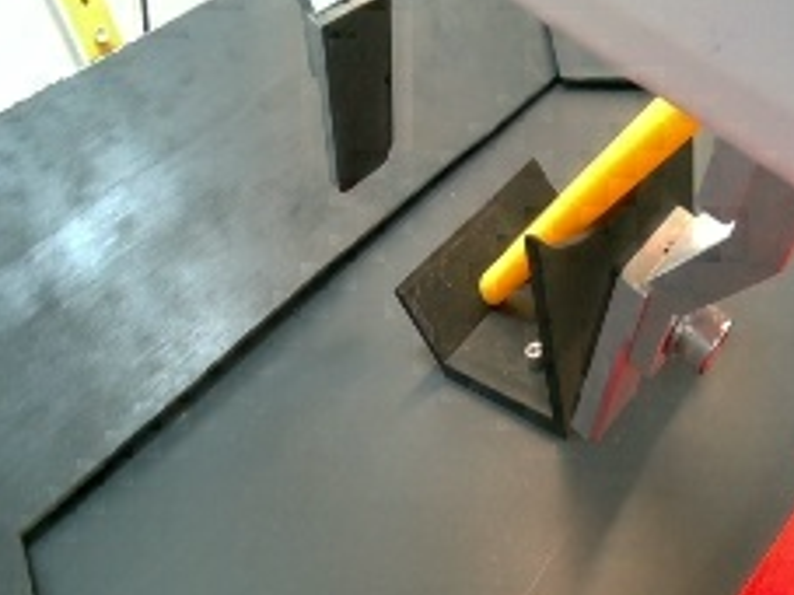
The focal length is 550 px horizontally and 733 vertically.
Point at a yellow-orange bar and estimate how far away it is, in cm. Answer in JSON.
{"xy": [659, 131], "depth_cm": 19.1}
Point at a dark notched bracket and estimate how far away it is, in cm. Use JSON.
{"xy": [564, 306], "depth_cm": 22.0}
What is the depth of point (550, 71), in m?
0.527
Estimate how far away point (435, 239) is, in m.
0.399
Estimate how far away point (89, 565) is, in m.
0.288
